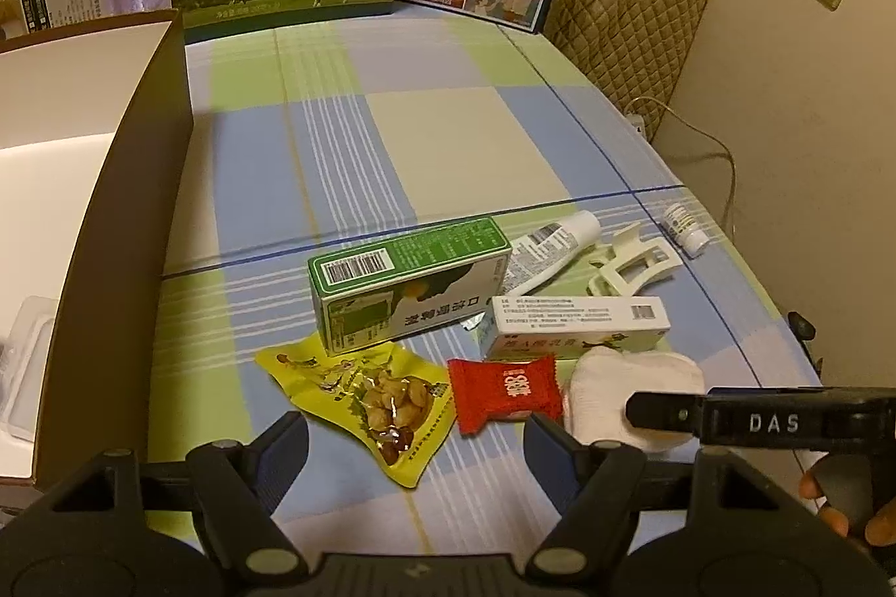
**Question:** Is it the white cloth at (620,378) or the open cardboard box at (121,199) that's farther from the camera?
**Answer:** The white cloth is more distant.

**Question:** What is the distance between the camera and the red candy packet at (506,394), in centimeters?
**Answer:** The depth is 25.9 centimeters.

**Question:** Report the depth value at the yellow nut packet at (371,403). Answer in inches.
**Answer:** The yellow nut packet at (371,403) sits about 9.8 inches away.

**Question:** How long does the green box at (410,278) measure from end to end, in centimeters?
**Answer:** My estimate is 11.1 centimeters.

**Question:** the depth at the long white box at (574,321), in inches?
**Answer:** I'd say 10.8 inches.

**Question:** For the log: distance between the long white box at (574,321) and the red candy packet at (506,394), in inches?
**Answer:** That's roughly 2.4 inches.

